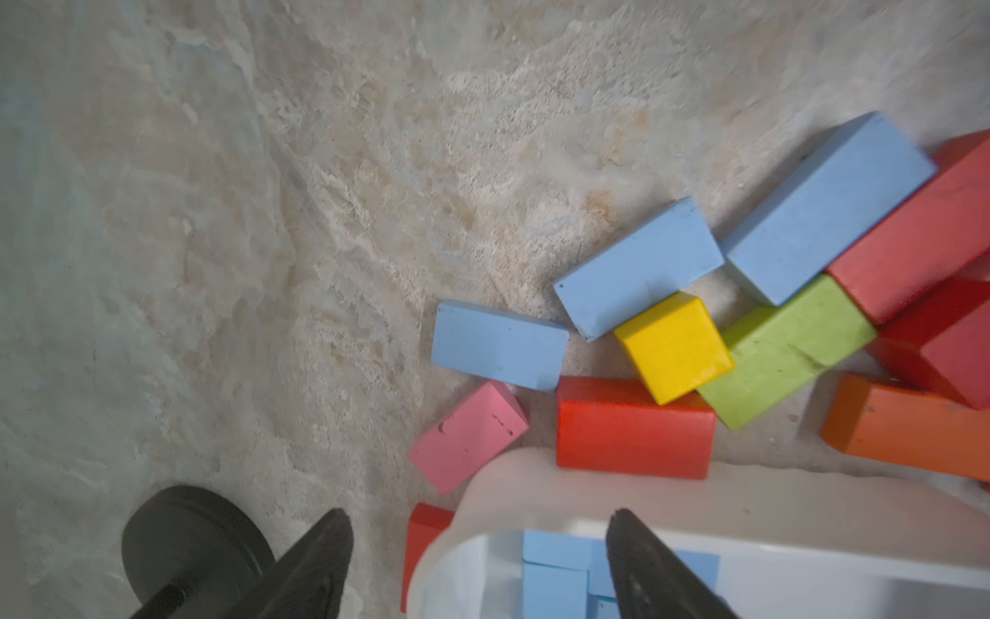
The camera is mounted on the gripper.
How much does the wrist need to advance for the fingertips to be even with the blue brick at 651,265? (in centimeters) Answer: 6.8 cm
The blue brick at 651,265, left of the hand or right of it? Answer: right
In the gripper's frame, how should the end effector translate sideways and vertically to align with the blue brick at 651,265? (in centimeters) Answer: 6.7 cm to the right, 4.7 cm up
